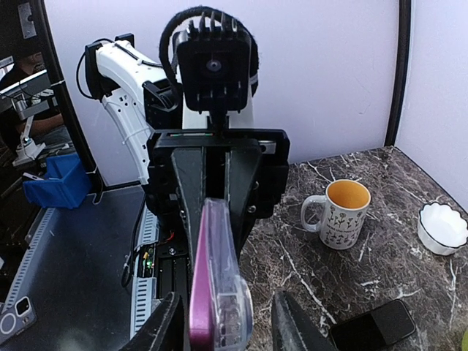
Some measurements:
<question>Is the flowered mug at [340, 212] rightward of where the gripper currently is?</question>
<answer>yep</answer>
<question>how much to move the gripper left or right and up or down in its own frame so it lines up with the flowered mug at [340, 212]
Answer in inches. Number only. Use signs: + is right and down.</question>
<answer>7.7, 5.6</answer>
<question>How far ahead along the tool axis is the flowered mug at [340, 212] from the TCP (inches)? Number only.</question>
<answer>10.9</answer>
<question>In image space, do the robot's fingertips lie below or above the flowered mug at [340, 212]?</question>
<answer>below</answer>
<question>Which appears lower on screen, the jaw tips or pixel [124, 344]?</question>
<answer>pixel [124, 344]</answer>
